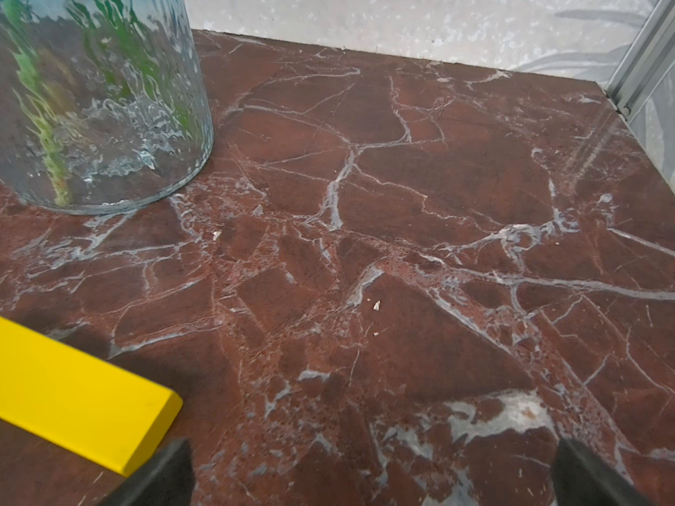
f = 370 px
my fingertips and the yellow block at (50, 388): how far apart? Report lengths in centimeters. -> 14.3 centimeters
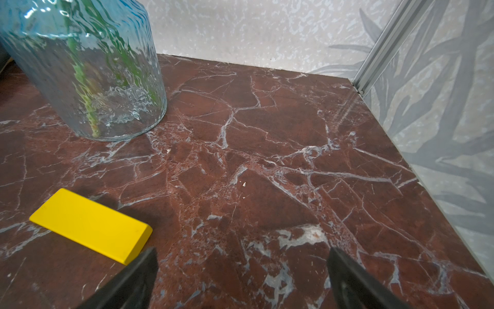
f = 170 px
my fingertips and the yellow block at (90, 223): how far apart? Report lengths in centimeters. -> 14.3 centimeters
